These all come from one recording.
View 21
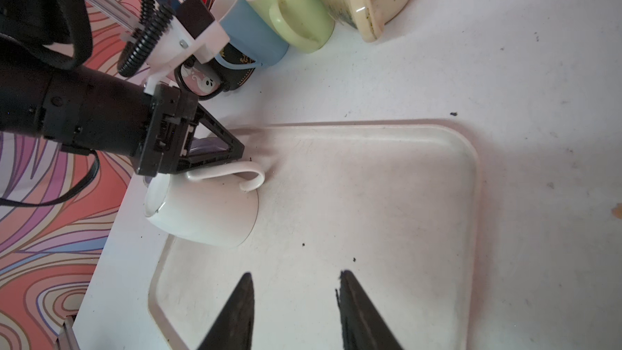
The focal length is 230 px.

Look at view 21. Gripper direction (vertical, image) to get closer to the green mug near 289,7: up.
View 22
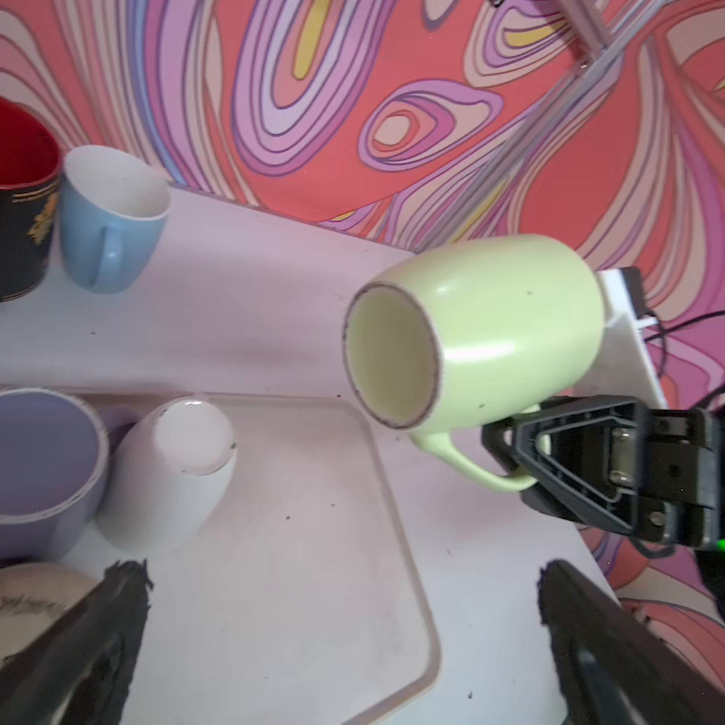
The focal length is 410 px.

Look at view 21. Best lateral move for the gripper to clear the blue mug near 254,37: right.
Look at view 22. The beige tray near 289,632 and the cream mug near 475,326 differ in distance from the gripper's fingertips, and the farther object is the beige tray.
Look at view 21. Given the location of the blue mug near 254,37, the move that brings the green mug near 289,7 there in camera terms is 50 mm to the left, 0 mm down and 68 mm forward.
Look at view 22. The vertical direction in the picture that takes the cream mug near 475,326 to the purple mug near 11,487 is down.
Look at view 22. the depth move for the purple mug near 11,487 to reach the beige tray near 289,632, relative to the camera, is farther
